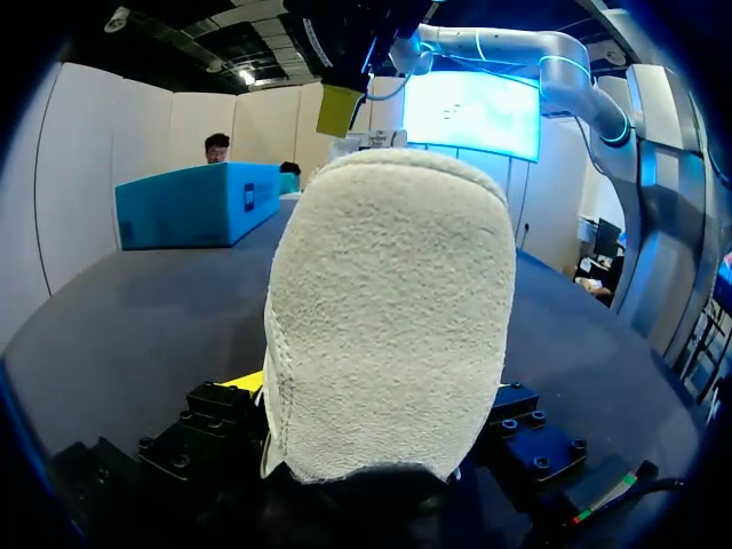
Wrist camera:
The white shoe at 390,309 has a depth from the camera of 45 millimetres.
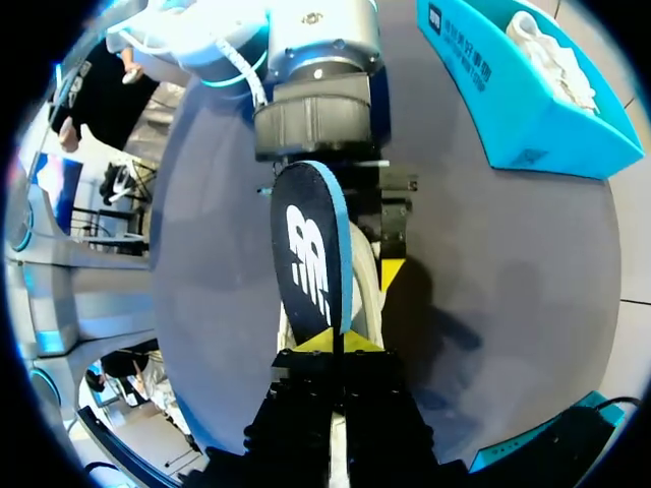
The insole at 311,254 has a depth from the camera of 100 millimetres.
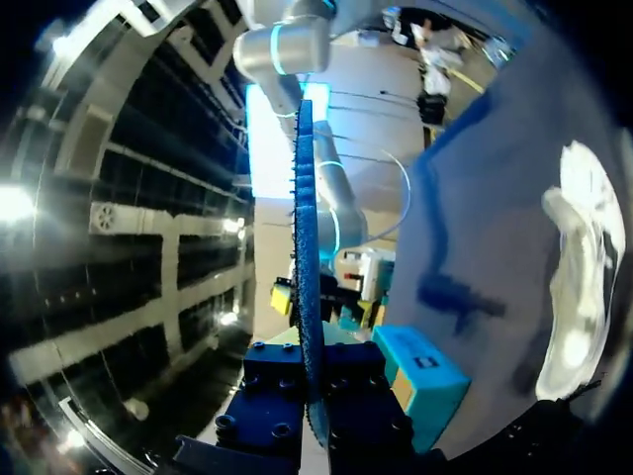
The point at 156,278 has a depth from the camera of 3209 millimetres.
